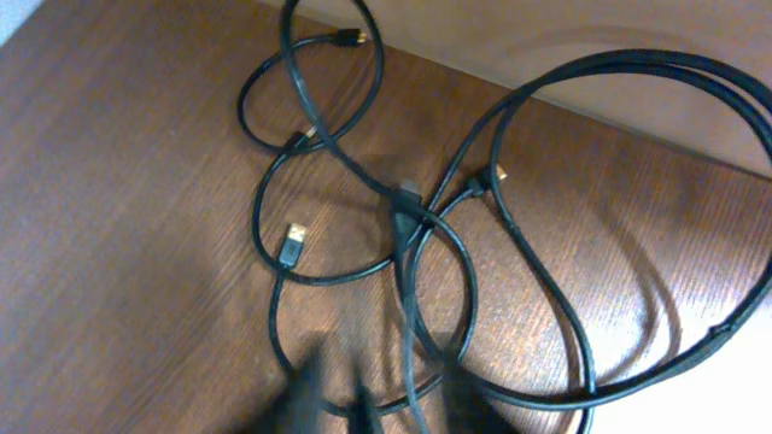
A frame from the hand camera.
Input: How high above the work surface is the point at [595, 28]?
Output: Its height is 6.6cm.
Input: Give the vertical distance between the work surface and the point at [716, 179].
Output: It's 0.0cm up.
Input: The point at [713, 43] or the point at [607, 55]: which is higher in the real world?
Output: The point at [713, 43] is higher.
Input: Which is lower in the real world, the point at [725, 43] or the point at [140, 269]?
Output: It's the point at [140, 269].
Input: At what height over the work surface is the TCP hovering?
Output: The tips are 16.4cm up.
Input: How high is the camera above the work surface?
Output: It's 26.3cm up.
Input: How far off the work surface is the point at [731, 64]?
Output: Its height is 6.7cm.
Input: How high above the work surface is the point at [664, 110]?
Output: Its height is 2.2cm.
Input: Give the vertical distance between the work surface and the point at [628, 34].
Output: It's 6.9cm up.
